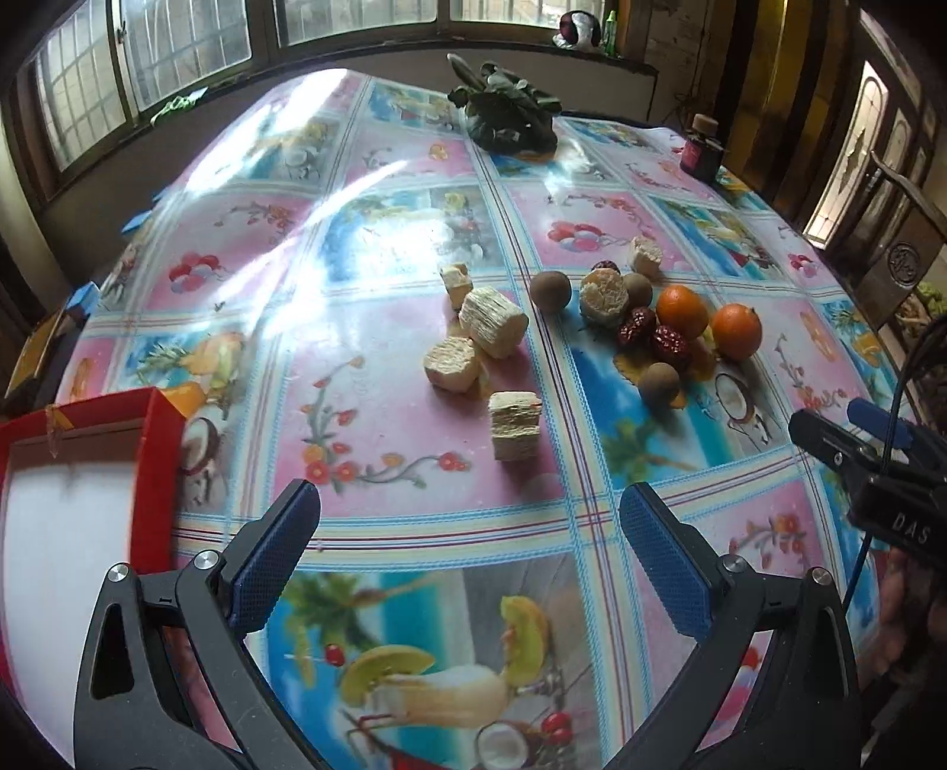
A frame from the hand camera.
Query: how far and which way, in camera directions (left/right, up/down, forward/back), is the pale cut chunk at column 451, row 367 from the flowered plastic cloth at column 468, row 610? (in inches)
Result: 0.3 to the left / 3.6 up / 1.7 forward
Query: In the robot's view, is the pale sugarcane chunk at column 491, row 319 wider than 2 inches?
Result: No.
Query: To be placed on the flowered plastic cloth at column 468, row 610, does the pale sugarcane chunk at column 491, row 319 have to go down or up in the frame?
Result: down
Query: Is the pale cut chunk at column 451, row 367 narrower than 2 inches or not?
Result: Yes.
